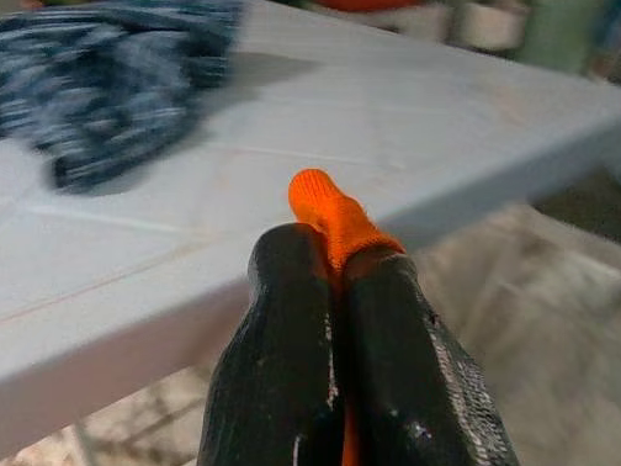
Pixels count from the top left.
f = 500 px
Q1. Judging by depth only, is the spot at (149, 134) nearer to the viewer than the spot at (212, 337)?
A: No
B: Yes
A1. A: No

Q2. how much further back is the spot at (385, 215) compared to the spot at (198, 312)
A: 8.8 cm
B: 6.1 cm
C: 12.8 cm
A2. B: 6.1 cm

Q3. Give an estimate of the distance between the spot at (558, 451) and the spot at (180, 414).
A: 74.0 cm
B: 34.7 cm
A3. A: 74.0 cm

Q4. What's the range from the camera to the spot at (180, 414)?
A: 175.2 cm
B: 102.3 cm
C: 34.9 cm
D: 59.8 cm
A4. B: 102.3 cm

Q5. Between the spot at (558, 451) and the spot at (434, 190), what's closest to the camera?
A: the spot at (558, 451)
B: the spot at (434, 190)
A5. B: the spot at (434, 190)

